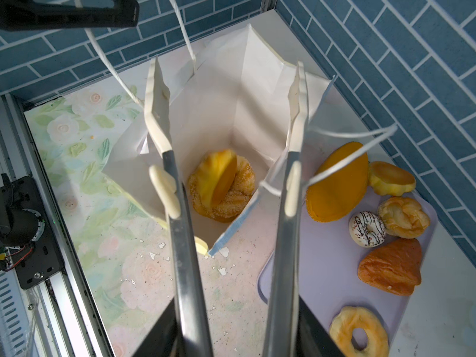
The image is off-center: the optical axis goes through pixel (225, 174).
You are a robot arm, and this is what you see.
Q: hey, could you tell me where the iced doughnut is compared to the gripper's fingertips? i'd like x, y, z in centimeters, with the camera's axes being x right, y down, z forward.
A: 28.1, 3.1, 32.6
Q: In centimeters, what is the displacement from the camera's optical center to the croissant? Use the axes x right, y down, z forward.
A: 30.4, 14.2, 38.8
